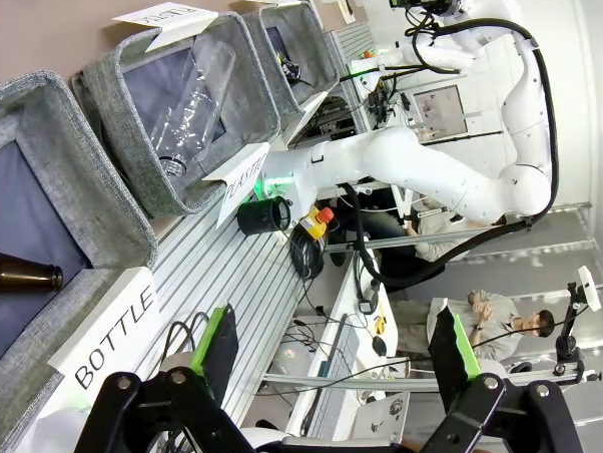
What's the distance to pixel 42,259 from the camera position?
300 mm
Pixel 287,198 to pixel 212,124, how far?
365 mm
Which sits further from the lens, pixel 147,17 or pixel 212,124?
Pixel 212,124
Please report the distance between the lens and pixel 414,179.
767 mm
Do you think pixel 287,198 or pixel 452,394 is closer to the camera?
Pixel 452,394
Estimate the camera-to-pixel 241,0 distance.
713 mm
